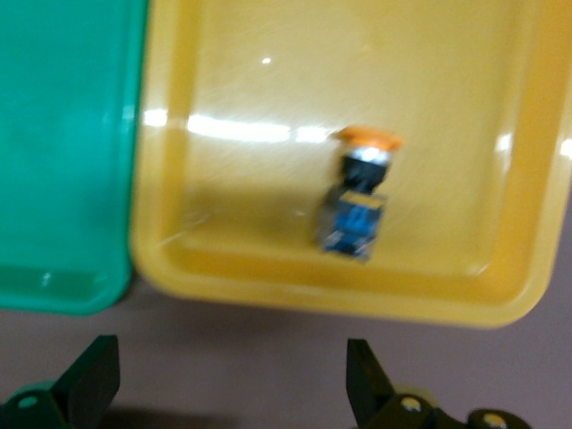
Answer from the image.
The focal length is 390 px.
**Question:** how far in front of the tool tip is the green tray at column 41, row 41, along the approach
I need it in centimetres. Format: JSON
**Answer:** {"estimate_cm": 10.2}

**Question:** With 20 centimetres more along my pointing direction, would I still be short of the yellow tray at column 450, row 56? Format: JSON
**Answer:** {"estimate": false}

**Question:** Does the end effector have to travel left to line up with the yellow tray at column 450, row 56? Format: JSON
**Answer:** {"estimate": false}

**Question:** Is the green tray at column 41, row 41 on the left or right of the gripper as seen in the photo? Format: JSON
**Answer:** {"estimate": "left"}

